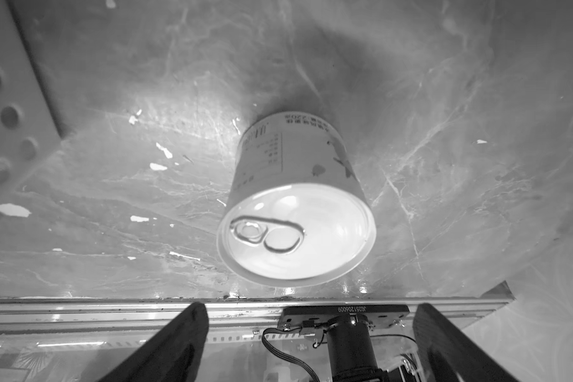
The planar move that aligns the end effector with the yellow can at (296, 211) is 0 cm left and 4 cm up.
